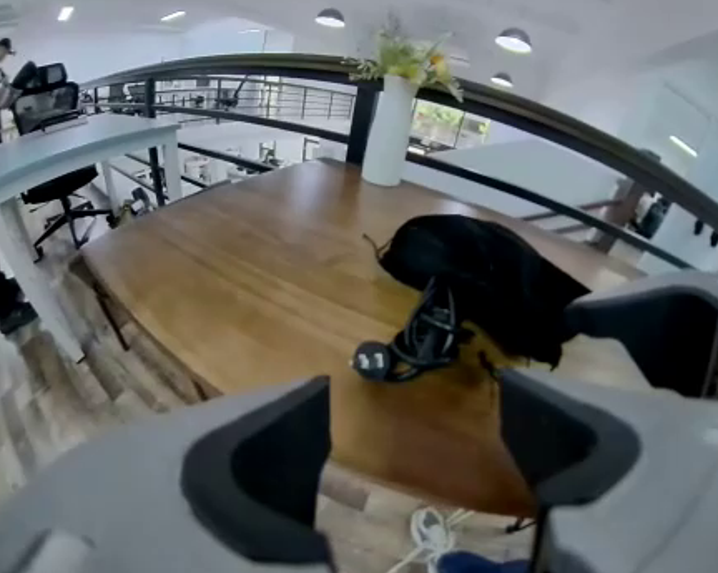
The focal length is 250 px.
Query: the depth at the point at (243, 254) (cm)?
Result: 29.7 centimetres
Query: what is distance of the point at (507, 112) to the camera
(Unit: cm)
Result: 46.7 centimetres
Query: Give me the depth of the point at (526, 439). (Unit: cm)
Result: 6.2 centimetres
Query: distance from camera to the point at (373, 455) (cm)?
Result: 15.4 centimetres
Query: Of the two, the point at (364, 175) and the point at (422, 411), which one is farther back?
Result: the point at (364, 175)
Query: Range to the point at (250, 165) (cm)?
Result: 95.2 centimetres
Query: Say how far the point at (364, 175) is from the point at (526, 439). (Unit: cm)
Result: 59.1 centimetres
